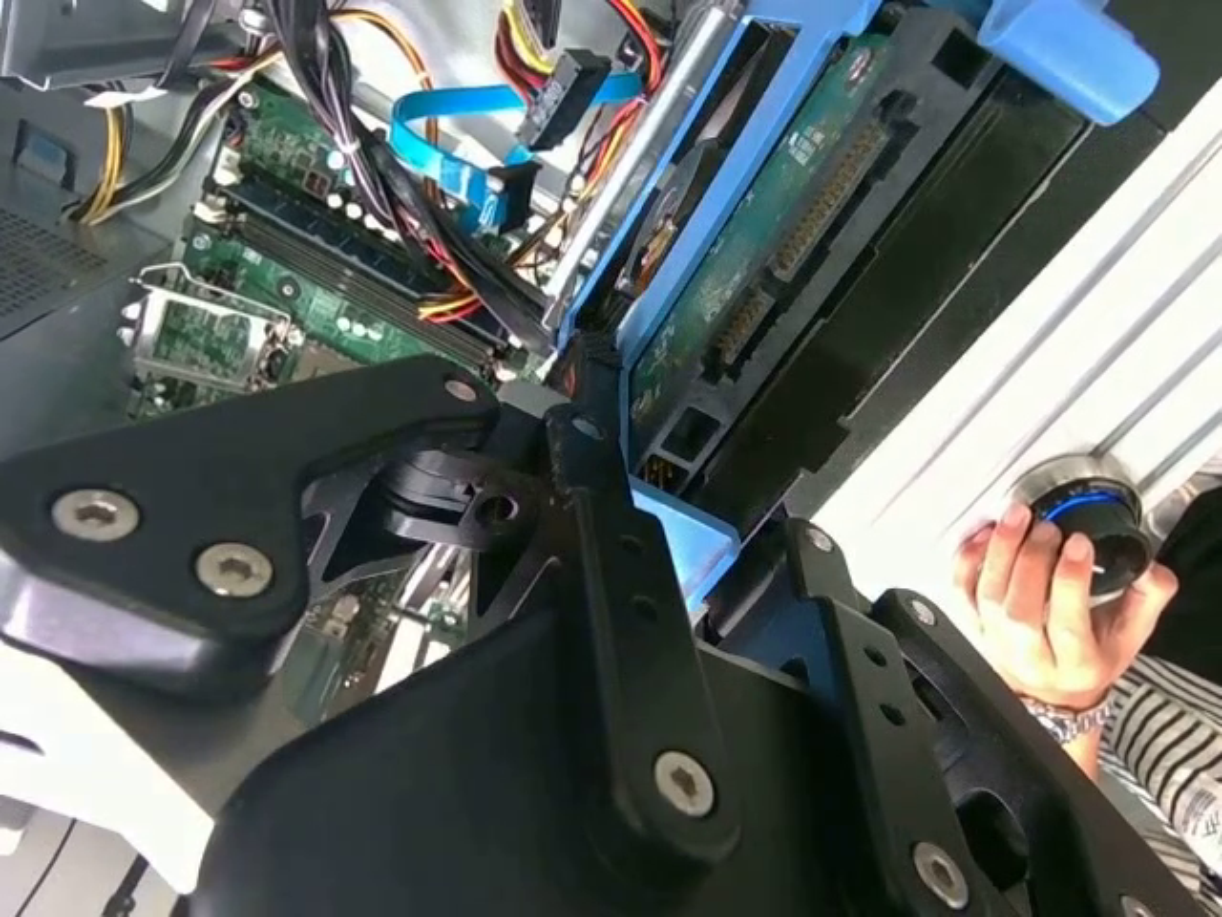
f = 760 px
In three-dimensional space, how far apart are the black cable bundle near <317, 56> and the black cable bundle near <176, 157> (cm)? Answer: 13cm
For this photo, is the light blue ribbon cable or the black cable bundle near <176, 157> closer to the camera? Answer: the light blue ribbon cable
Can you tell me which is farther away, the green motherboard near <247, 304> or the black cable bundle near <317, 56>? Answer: the green motherboard
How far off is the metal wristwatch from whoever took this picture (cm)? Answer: 46cm
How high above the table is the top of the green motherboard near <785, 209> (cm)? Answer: 25cm
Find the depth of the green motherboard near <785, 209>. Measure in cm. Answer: 11cm
